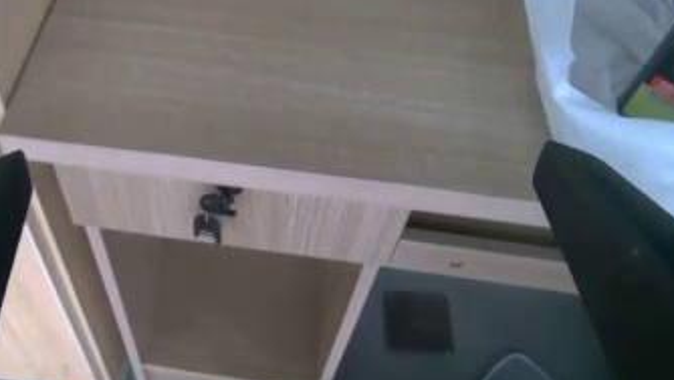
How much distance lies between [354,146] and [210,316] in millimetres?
615

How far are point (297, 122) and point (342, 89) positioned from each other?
2.00 inches

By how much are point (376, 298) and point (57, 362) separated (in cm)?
57.2

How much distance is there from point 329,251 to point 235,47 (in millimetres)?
198

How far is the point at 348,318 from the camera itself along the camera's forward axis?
75.9cm

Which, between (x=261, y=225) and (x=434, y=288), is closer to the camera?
(x=261, y=225)

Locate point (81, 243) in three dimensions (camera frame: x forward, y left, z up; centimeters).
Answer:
(69.6, 28.0, -6.0)

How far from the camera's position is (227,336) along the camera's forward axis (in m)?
1.020

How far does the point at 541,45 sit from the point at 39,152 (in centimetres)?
36.0

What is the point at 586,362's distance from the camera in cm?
122.0

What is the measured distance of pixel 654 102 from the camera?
0.536 metres

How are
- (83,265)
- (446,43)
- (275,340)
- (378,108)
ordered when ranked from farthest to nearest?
(275,340), (83,265), (446,43), (378,108)

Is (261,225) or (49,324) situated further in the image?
(49,324)

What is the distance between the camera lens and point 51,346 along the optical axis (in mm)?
821

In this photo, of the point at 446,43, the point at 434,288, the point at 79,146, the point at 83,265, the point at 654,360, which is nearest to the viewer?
the point at 654,360

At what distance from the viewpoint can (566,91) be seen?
0.445m

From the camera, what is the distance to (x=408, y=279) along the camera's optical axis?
4.120ft

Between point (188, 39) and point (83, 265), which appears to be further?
point (83, 265)

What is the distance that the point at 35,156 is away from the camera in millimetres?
474

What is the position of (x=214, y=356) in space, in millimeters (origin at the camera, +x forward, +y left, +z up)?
(1001, 187, -257)

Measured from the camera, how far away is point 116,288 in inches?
28.88

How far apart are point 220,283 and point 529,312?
22.21 inches

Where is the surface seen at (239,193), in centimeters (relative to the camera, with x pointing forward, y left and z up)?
(51.7, 7.7, -0.3)
